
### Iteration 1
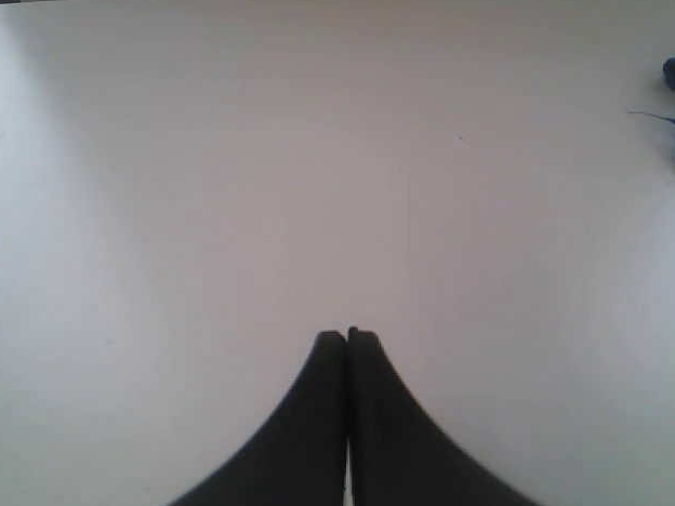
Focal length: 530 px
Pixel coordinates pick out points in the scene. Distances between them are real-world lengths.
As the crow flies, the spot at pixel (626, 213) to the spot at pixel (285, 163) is 232 mm.
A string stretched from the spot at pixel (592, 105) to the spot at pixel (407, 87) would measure 153 mm.
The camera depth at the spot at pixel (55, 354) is 276 mm.
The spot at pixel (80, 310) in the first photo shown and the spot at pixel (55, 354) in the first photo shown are 28 mm apart.

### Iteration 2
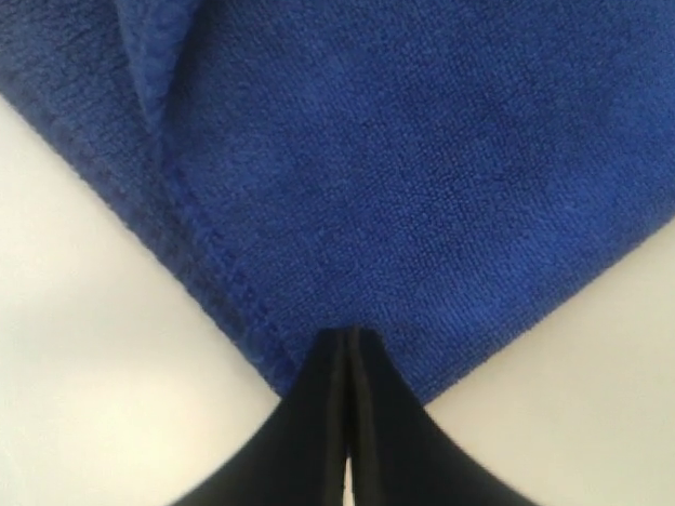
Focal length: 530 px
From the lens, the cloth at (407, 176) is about 120 mm away.
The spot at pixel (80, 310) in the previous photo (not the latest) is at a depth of 296 mm.
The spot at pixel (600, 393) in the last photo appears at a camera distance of 137 mm.
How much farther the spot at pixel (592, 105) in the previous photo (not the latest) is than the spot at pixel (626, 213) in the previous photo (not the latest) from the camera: 93 mm.
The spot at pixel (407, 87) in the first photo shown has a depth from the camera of 468 mm.
